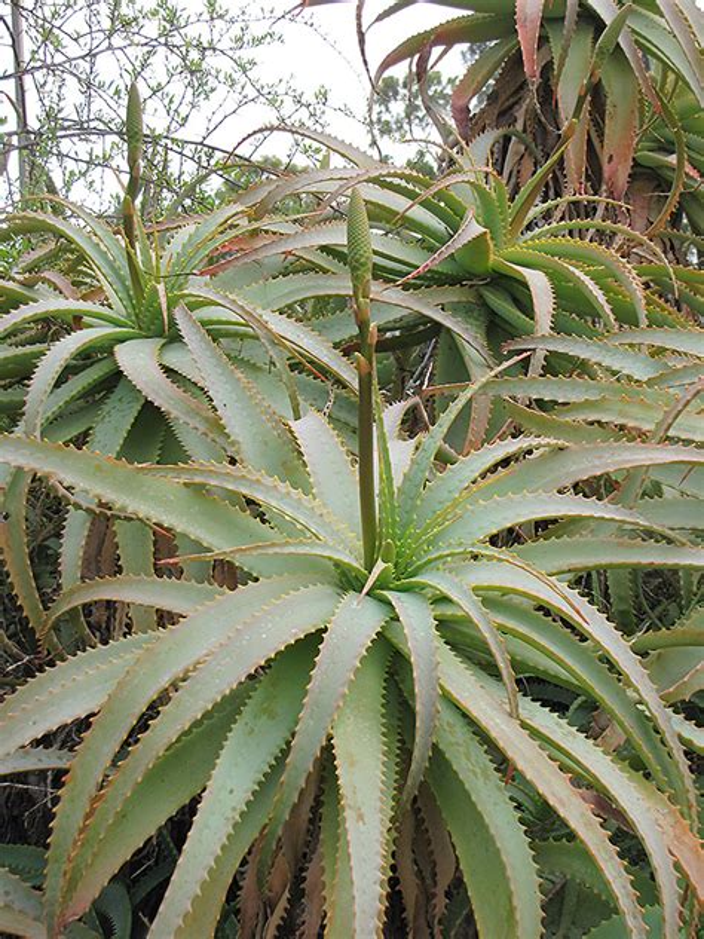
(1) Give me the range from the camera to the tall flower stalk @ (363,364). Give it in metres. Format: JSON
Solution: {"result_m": 1.93}
